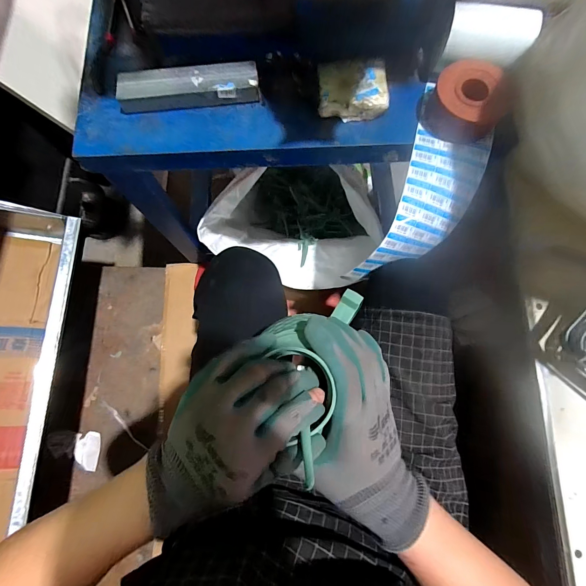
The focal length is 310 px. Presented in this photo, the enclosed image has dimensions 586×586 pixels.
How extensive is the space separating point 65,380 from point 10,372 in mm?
409

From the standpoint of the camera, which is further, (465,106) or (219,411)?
(465,106)

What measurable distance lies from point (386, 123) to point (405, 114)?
0.105 ft

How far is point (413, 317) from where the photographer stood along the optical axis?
422 mm

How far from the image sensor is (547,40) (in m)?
0.397

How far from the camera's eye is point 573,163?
0.393m

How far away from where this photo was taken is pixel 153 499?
0.790ft

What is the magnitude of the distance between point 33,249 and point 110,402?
46.3cm

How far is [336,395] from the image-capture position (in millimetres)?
253

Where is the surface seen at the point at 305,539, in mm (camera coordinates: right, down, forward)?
(12, 233, 297)

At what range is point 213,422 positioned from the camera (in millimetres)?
229

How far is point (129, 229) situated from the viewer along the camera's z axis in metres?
1.163

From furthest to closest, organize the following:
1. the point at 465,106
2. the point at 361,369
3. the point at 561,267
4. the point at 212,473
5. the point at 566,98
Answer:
the point at 561,267, the point at 465,106, the point at 566,98, the point at 361,369, the point at 212,473

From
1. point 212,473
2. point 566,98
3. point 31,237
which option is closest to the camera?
point 212,473

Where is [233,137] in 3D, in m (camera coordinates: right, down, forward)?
(-0.086, -0.227, 0.459)

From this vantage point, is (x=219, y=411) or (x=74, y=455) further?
(x=74, y=455)

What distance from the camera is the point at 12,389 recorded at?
2.469 ft

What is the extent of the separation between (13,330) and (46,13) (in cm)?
86.3

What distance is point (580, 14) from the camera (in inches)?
14.05

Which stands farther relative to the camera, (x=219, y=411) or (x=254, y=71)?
(x=254, y=71)

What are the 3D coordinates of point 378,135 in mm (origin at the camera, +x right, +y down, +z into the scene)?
(125, -231, 460)

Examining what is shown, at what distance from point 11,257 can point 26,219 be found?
103mm

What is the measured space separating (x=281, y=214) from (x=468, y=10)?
63.0 centimetres
